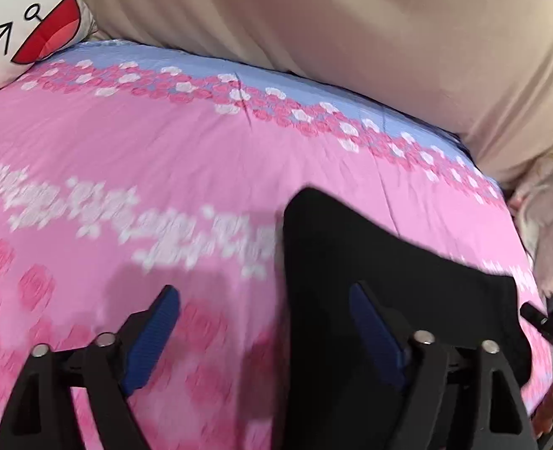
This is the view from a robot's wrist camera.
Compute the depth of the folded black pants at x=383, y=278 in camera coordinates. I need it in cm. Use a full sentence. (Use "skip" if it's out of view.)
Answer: From the viewpoint of this photo, the folded black pants at x=383, y=278 are 23.6 centimeters away.
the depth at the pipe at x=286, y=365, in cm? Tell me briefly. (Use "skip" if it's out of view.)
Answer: skip
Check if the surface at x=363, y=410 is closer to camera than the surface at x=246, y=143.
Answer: yes
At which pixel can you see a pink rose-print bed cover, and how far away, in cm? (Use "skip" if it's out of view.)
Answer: x=139, y=161, 24.5 centimeters
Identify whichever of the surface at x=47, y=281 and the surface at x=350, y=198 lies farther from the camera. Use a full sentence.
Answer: Between the surface at x=47, y=281 and the surface at x=350, y=198, the more distant from the lens is the surface at x=350, y=198.
